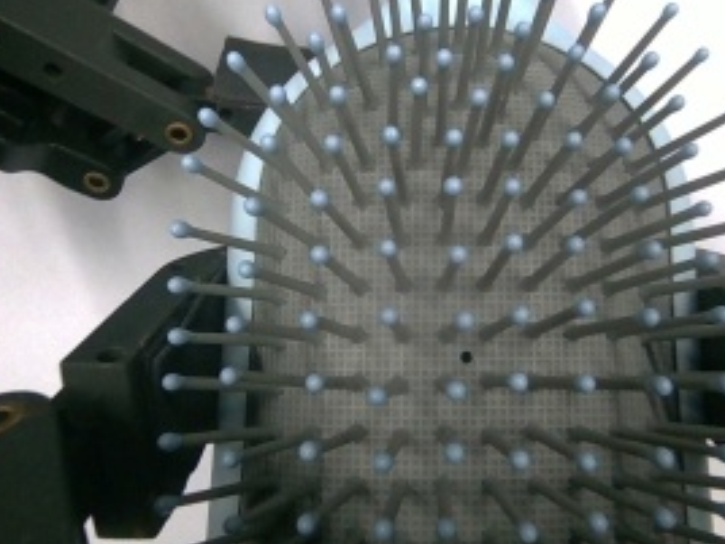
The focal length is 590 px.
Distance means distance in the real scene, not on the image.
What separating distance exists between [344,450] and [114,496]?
0.087 feet

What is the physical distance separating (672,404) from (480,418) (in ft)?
0.09

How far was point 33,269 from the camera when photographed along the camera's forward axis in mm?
152

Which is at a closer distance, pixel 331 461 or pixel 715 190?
pixel 331 461

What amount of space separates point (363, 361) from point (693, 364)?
0.142ft

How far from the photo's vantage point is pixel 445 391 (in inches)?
2.84

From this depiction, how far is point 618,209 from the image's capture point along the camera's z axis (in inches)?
2.94

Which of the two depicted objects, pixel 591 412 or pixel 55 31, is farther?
pixel 55 31

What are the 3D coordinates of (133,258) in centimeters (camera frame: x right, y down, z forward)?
(-5.7, -0.3, 15.1)

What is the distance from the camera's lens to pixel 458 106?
0.264 ft

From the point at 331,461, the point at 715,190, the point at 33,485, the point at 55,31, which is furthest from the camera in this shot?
the point at 715,190

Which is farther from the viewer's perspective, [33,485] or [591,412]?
[591,412]

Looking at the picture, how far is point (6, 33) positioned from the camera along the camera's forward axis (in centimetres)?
9.7

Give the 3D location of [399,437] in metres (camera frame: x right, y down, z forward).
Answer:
(0.005, 0.020, 0.071)

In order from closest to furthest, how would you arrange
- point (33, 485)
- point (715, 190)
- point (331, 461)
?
point (33, 485) → point (331, 461) → point (715, 190)

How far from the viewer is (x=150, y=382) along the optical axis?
0.222ft

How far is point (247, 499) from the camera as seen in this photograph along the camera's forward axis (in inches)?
2.87

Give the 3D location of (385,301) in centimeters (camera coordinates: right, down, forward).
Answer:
(0.3, 0.4, 7.5)

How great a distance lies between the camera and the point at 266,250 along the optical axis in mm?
76

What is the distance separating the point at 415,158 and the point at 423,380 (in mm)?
29

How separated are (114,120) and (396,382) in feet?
0.24

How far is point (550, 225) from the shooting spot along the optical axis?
75mm

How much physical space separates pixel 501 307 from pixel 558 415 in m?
0.01
